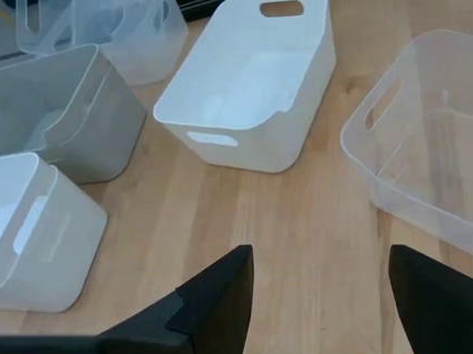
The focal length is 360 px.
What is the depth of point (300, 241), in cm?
32.6
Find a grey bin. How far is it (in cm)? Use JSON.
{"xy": [52, 99], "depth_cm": 51.0}
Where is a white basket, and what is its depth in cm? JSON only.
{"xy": [238, 103], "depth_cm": 44.1}
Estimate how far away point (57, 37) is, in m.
0.569
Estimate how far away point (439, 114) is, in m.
0.345
